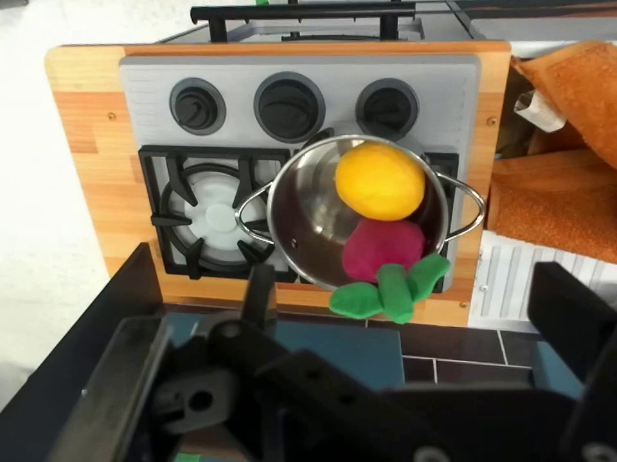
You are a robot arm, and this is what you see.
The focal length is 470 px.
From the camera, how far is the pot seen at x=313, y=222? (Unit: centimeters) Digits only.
38.7

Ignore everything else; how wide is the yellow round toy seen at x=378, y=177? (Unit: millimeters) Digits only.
62

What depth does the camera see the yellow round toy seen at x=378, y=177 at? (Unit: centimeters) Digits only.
31.0

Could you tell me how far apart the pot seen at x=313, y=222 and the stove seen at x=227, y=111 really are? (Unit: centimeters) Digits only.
11.3

